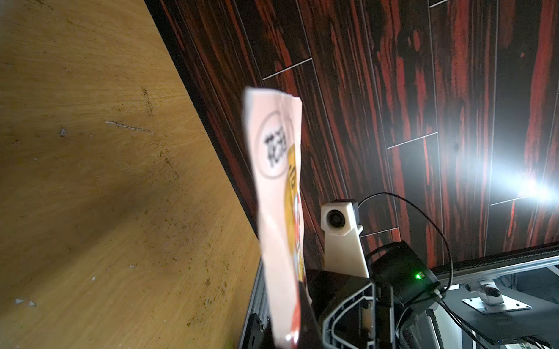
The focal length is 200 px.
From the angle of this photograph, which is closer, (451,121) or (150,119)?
(150,119)

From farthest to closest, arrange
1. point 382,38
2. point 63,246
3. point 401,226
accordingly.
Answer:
point 401,226
point 382,38
point 63,246

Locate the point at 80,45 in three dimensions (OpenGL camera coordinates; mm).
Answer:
(-223, 135, -236)

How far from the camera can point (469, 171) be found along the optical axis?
18.06 inches

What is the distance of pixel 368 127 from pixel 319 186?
17.6cm

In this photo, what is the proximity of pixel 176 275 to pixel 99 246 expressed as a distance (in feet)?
0.33

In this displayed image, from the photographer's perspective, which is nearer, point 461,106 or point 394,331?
point 394,331

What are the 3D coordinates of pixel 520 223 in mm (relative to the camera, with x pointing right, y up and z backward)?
(626, -119, -490)

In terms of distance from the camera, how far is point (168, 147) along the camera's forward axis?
12.68 inches

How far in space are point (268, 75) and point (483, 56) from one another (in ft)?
1.40

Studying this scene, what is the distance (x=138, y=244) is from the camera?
233 millimetres

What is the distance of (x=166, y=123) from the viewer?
333mm

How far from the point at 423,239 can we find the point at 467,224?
0.11 m

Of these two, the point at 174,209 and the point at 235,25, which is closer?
the point at 174,209

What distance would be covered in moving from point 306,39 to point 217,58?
189 millimetres

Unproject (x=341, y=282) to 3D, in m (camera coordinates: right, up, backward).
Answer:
(0.062, -0.100, -0.193)

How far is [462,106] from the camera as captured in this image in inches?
16.24

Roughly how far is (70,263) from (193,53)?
405 millimetres

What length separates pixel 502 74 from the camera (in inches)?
15.12

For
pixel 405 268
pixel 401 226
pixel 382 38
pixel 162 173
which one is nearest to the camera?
pixel 405 268

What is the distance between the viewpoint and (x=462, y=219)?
1.656 feet

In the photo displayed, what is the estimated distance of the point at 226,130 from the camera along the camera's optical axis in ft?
1.59

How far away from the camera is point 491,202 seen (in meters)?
0.48
